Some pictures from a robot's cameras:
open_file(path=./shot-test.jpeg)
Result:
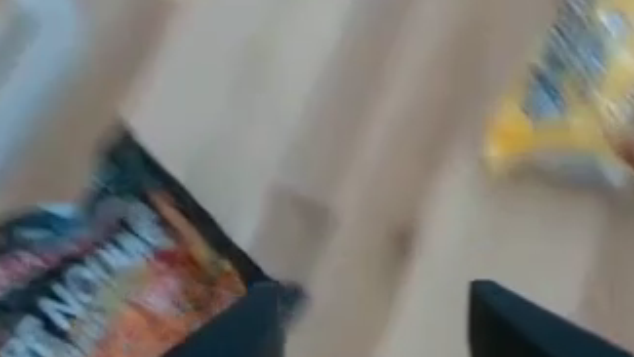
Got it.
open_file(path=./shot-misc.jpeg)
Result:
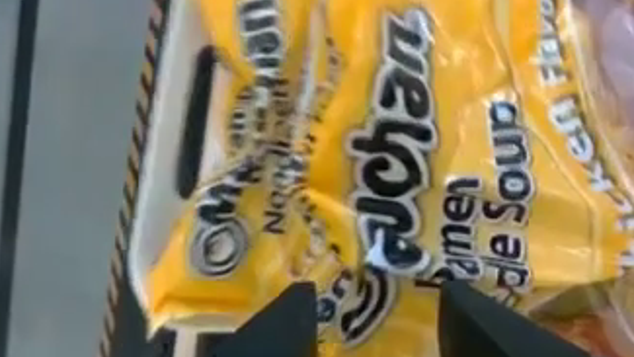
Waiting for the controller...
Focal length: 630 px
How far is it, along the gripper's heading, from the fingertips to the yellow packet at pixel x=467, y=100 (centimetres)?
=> 2.9
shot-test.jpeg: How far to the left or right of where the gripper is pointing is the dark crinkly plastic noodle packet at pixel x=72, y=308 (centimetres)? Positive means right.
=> -11.1
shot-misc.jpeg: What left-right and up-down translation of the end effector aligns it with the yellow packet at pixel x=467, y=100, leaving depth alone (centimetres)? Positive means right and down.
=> [+2.0, -3.1]
